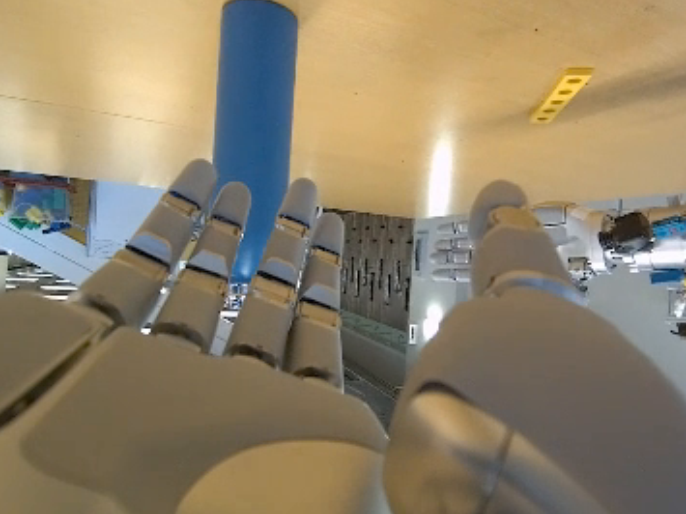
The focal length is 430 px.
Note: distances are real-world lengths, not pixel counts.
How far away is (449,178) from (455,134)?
35.9 centimetres

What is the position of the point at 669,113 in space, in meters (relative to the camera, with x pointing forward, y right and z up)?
(0.551, 0.400, 0.164)

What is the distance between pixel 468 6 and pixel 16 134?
37.23 inches

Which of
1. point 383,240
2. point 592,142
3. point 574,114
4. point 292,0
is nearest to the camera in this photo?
point 292,0

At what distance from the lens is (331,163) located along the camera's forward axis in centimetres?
99.1

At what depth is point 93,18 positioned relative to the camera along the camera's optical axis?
1.276 feet

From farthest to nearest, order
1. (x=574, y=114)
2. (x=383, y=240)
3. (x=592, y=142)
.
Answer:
1. (x=383, y=240)
2. (x=592, y=142)
3. (x=574, y=114)

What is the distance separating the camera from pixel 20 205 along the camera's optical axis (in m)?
4.174

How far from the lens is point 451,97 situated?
0.537 meters

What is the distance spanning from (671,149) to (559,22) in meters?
0.489

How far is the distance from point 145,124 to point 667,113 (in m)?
0.792

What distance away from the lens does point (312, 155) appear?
0.921 m

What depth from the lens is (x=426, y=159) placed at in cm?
89.0

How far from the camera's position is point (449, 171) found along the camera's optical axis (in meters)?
0.963

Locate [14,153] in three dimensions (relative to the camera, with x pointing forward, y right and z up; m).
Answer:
(1.068, -0.856, 0.248)

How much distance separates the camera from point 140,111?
683 millimetres

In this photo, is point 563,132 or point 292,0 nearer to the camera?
point 292,0

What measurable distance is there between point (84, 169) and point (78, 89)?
76.4cm

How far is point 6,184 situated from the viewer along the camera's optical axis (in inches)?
163.12

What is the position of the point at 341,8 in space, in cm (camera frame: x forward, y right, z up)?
(35.2, -0.2, 18.8)

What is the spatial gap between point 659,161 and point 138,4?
84.0 cm

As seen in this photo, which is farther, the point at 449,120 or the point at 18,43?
the point at 449,120

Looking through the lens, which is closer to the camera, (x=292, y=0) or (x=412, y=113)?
(x=292, y=0)
